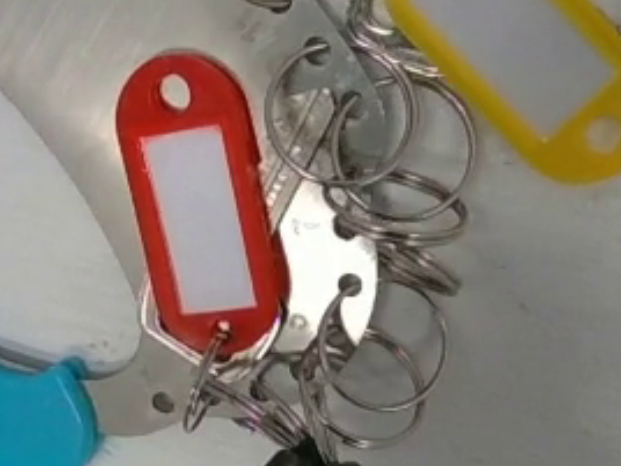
How far from the camera would you say the red tag at <186, 135> is? A rough figure will do.
15 cm
From the camera, how far is the yellow tag at <480, 1>? A rough figure will do.
13 cm
What is the direct line distance between the yellow tag at <480, 1> and the red tag at <186, 135>? A rough figure will do.
5 cm
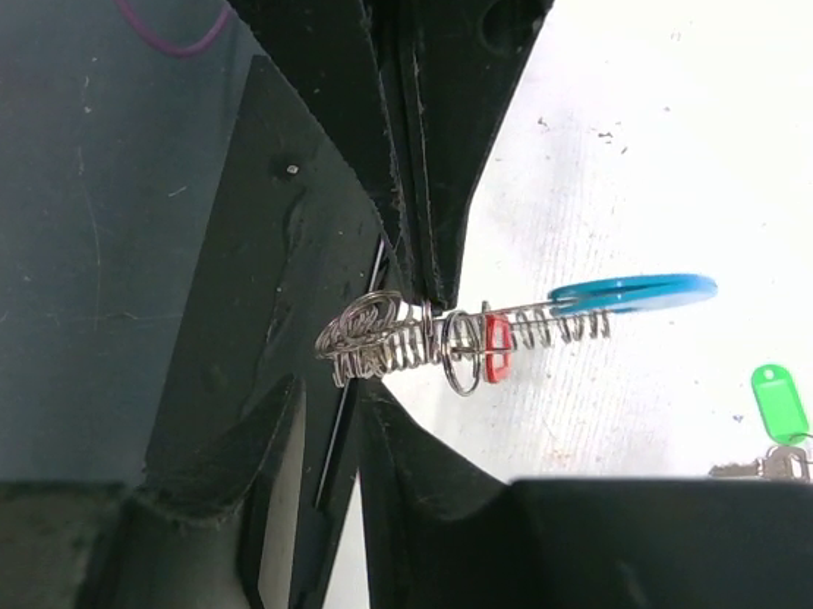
How far from the camera would you say the green-tagged key is? A rough figure will do.
35 cm
